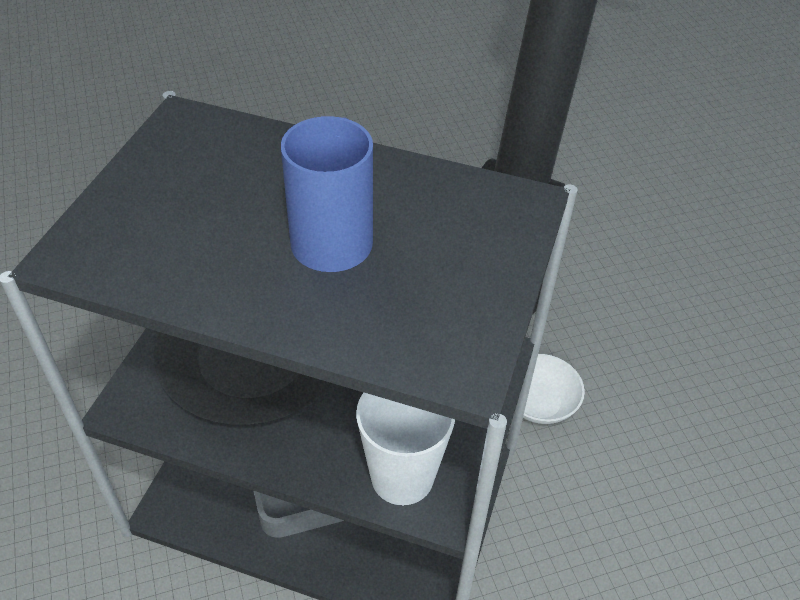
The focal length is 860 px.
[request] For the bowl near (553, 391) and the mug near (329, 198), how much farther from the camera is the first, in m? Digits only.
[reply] 0.550
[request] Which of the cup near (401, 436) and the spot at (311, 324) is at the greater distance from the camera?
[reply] cup near (401, 436)
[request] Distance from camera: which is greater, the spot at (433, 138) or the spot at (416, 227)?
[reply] spot at (433, 138)
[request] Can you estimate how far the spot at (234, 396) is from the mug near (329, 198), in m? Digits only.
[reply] 0.325
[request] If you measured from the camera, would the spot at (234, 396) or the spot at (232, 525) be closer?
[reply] spot at (234, 396)
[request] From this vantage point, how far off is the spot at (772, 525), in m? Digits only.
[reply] 1.086
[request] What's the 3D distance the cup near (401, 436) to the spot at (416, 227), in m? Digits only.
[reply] 0.219
